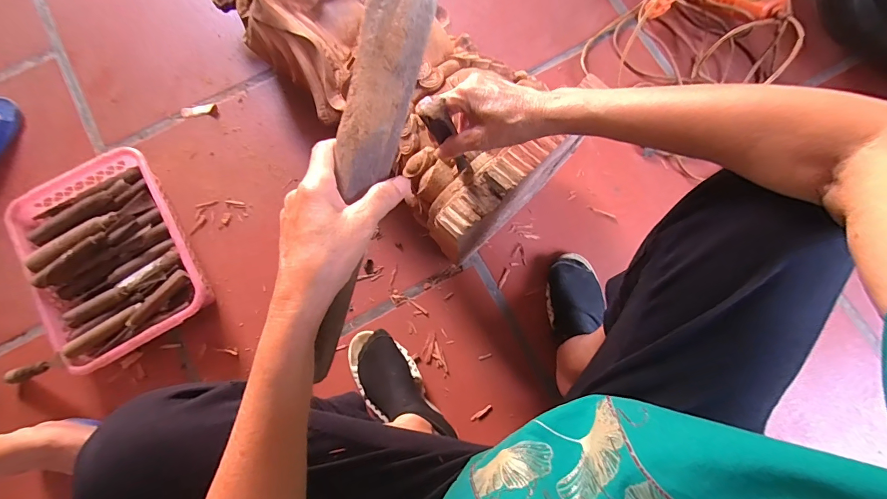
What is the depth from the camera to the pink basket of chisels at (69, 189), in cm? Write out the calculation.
Edge pixels: (62, 173), (143, 345)
Actual size across the view ≈ 32.2 cm
Size in pixels = √((143 - 62)² + (345 - 173)²) = 190 px
Focal length ≈ 400 px
Depth = focal length · actual size / size in pixels = 400 · 32.2 / 190 = 67.8 cm
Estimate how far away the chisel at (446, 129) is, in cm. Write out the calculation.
Edge pixels: (426, 98), (469, 176)
Actual size across the view ≈ 10.1 cm
Size in pixels = √((469 - 426)² + (176 - 98)²) = 89 px
Depth = focal length · actual size / size in pixels = 400 · 10.1 / 89 = 45.4 cm
